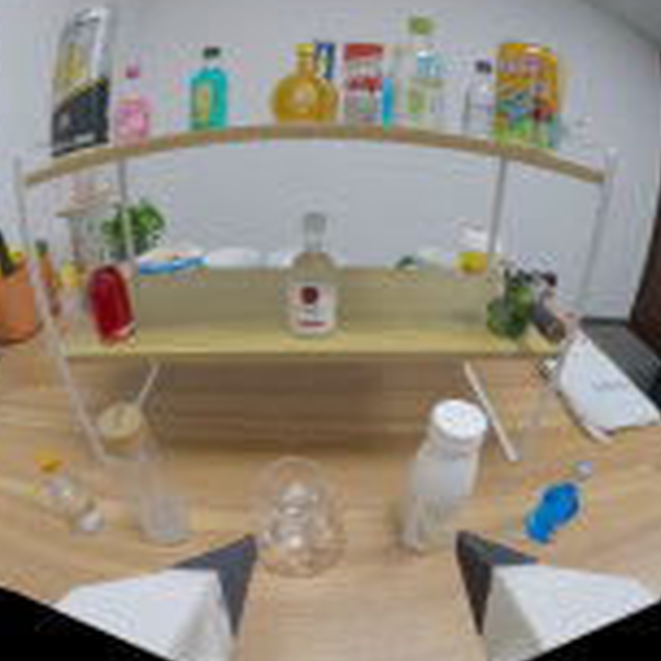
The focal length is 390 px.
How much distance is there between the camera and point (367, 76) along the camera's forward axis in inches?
66.14

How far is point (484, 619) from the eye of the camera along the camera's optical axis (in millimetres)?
80

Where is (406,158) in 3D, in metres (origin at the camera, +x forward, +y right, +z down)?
(1.916, 0.406, -0.954)

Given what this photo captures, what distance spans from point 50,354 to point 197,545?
52.1 centimetres

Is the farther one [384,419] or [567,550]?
[384,419]

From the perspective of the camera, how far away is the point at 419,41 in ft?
0.68

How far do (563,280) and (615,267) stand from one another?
54.3 centimetres

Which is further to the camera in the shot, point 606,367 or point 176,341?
point 606,367

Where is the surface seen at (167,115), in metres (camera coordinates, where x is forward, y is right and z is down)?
(1.716, -0.912, -1.213)

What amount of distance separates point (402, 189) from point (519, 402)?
1.76m

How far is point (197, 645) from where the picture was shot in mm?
64

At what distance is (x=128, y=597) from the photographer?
6.5cm

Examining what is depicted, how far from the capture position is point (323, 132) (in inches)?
8.67

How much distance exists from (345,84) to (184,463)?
1977mm

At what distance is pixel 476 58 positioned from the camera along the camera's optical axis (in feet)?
5.27

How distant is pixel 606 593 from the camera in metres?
0.05

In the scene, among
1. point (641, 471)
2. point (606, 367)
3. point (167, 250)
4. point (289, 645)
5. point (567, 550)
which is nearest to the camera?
point (289, 645)

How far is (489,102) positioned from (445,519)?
0.39 meters

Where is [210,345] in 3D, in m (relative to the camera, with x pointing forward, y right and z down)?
(0.303, -0.099, 0.012)

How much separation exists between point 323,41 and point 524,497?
7.008ft

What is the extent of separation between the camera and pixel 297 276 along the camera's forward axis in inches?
11.45

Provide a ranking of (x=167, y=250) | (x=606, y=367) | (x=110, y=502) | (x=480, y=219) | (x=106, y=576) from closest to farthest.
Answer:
(x=106, y=576) → (x=110, y=502) → (x=606, y=367) → (x=167, y=250) → (x=480, y=219)

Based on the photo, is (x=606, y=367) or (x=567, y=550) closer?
(x=567, y=550)
